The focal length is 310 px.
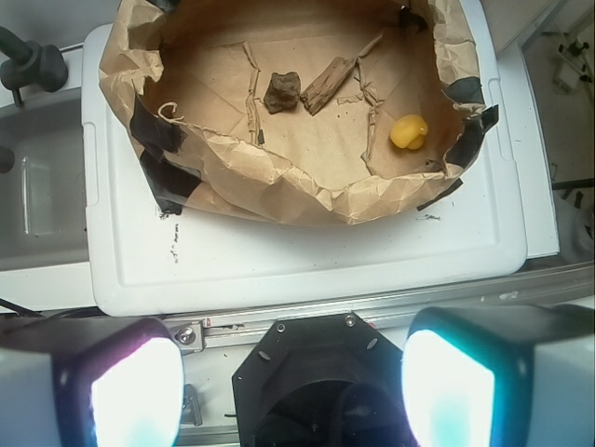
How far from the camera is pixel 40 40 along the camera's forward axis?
0.30 metres

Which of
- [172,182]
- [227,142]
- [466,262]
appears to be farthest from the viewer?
[466,262]

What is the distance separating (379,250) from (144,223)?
0.735ft

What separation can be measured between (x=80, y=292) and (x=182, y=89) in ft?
0.75

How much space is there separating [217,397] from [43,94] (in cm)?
36.7

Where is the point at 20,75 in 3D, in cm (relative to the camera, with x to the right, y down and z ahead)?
(-26.6, -15.3, 27.9)

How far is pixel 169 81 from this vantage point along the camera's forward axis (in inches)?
11.99

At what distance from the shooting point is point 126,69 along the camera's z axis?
20.1 cm

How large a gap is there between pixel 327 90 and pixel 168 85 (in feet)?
0.53

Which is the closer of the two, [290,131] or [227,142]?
[227,142]

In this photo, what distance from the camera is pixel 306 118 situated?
0.30 metres

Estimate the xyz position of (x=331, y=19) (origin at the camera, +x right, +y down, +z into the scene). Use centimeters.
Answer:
(4.7, -20.6, 29.3)

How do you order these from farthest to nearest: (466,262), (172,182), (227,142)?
(466,262)
(172,182)
(227,142)

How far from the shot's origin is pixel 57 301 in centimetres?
29.9

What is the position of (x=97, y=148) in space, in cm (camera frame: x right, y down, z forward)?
(-18.5, -7.9, 29.7)

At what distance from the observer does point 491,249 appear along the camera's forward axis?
0.28 m

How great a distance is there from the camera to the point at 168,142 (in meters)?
0.19

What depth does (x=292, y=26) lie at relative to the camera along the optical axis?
0.30m

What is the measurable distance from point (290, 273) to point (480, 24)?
31.3 cm

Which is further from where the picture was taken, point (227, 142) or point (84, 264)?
point (84, 264)

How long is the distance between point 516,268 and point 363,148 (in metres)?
0.18

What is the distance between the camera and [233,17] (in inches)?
11.52
